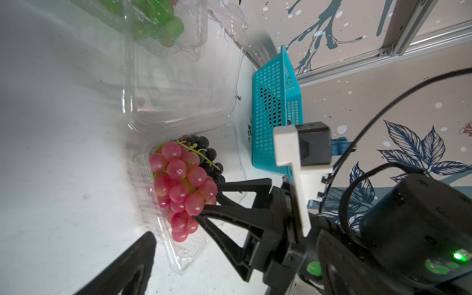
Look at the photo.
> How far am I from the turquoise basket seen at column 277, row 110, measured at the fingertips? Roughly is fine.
369 mm
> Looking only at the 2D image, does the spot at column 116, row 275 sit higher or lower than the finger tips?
lower
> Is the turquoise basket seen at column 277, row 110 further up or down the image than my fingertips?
up
